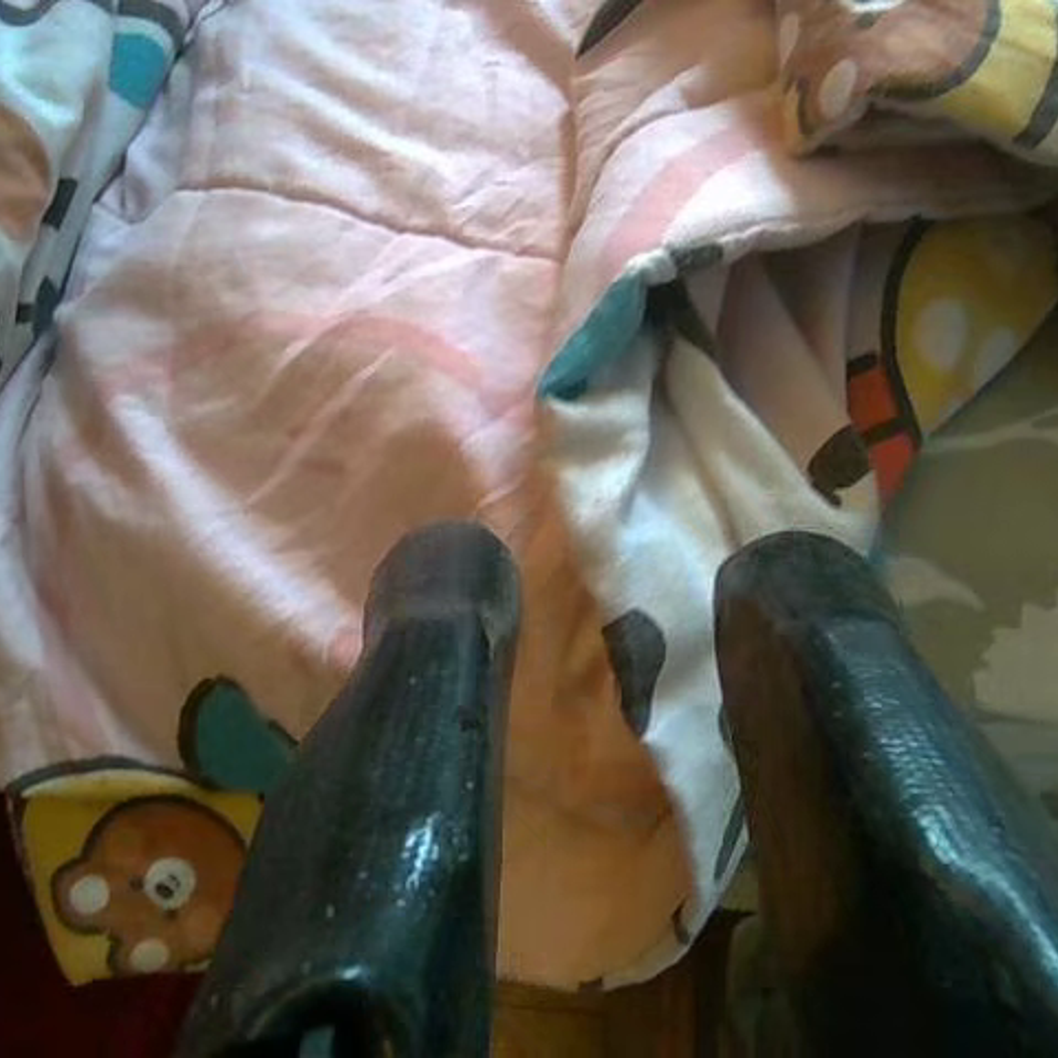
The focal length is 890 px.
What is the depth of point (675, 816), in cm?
15.6
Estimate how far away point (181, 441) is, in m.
0.228
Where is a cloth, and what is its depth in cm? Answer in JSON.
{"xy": [622, 307], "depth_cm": 14.9}
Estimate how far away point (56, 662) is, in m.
0.229
